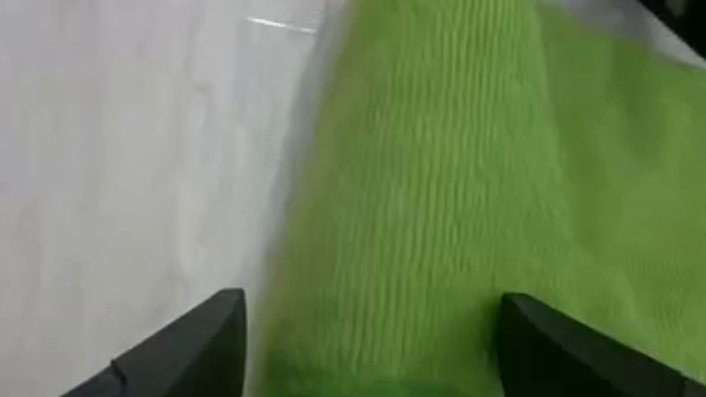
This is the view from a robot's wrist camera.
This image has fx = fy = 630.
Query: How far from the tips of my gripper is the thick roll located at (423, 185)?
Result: 2.8 centimeters
